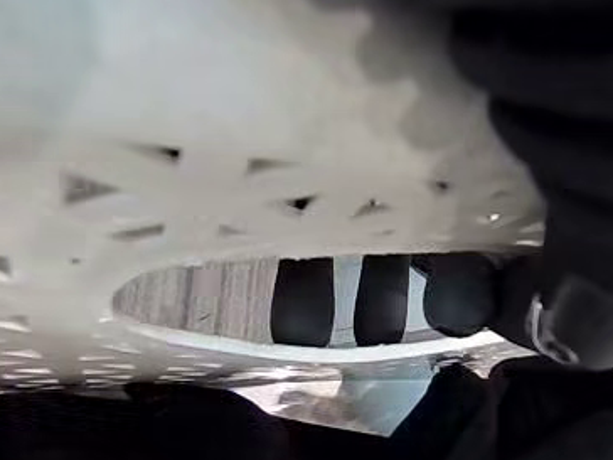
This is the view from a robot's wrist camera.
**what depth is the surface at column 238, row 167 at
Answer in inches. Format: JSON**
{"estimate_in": 2.3}

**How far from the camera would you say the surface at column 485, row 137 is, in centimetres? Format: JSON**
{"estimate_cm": 6.0}

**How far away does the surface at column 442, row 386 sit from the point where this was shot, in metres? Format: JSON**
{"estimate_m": 0.127}

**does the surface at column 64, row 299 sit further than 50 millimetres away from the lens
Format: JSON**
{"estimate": true}

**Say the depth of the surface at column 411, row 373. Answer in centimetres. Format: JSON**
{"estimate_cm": 14.3}

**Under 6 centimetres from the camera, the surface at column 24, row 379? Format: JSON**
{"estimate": false}

